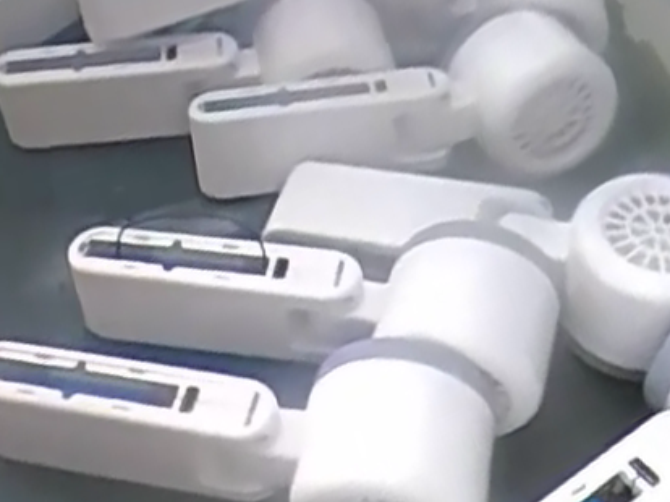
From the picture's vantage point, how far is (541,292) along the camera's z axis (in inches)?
14.75

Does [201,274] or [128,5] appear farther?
[128,5]

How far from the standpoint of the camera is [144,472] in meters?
0.37

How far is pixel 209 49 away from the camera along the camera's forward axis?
455 millimetres

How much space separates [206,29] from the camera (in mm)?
458

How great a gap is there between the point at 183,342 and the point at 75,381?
0.05m

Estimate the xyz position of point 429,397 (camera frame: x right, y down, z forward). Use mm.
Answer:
(29, 45, 351)

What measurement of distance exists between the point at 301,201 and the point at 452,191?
0.189 feet

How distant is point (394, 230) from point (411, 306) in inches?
2.04

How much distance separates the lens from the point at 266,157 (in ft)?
1.45

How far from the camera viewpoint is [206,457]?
0.35 metres

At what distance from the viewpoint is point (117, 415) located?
0.35 meters

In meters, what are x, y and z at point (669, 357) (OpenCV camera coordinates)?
(0.107, 0.034, 0.370)

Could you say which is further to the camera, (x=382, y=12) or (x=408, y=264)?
(x=382, y=12)

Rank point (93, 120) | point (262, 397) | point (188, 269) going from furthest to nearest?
point (93, 120)
point (188, 269)
point (262, 397)

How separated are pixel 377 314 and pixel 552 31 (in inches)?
5.29

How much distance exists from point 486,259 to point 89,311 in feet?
0.46

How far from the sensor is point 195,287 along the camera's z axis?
0.38 m

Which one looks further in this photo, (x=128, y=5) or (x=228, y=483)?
(x=128, y=5)

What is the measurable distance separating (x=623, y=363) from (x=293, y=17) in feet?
0.63

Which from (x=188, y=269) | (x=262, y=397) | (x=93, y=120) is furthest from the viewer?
(x=93, y=120)

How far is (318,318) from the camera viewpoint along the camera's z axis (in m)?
0.39

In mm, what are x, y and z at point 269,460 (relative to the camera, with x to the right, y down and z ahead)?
(-20, 65, 353)
